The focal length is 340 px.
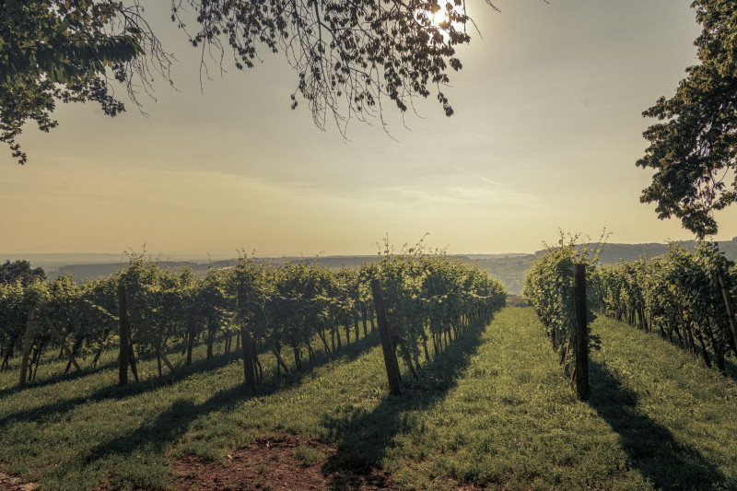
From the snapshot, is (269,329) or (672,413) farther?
(269,329)

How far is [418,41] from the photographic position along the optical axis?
625 centimetres

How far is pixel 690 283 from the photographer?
12023 mm

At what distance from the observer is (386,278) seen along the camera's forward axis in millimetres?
13984

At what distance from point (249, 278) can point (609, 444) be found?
495 inches

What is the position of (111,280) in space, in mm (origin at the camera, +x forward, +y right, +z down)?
(18203, -13799, 1876)

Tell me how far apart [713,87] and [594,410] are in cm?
1424

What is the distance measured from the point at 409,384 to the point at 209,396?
7040 mm

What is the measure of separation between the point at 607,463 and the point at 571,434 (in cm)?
111

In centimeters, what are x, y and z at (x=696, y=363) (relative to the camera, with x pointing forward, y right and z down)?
(1238, 1197, 430)

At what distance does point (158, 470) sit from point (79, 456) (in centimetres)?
202

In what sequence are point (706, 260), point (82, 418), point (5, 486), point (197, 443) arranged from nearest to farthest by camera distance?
point (5, 486), point (197, 443), point (82, 418), point (706, 260)

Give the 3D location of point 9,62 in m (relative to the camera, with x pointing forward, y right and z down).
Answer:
(5.65, -5.97, -3.05)

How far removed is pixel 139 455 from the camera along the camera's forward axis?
7.20 meters

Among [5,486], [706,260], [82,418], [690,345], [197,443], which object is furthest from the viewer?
[690,345]

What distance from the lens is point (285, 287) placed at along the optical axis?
1697 centimetres

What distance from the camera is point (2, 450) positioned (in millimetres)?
7340

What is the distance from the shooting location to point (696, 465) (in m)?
5.96

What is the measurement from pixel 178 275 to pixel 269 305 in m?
8.06

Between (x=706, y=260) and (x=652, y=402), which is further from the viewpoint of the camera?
(x=706, y=260)

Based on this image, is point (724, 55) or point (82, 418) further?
point (724, 55)

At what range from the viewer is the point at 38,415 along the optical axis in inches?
388

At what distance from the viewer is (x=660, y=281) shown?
48.7 ft
